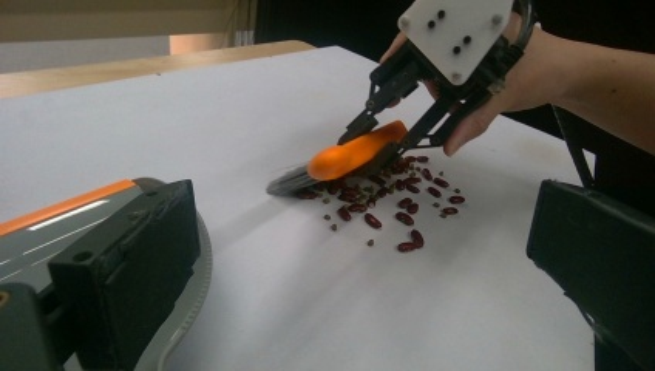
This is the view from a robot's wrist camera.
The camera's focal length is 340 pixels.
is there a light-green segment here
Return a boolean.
False
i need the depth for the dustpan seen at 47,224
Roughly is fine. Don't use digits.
Twenty centimetres
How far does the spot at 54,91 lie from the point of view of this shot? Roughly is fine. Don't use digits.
Thirty-four centimetres
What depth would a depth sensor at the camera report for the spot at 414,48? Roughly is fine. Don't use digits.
Twenty-four centimetres
